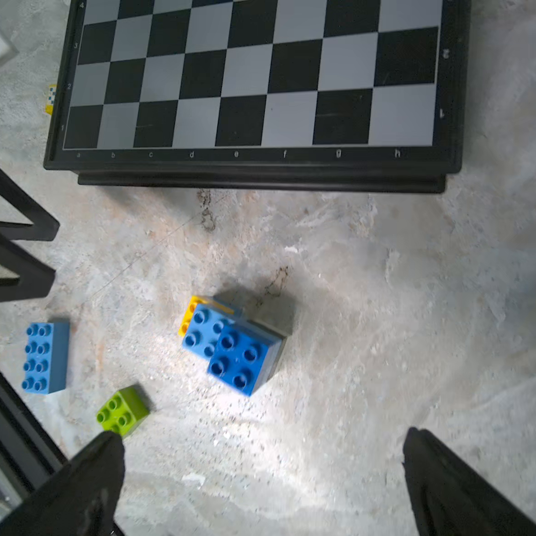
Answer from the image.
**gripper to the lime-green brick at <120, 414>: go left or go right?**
left

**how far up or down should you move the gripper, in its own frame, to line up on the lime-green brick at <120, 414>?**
5.6 inches down

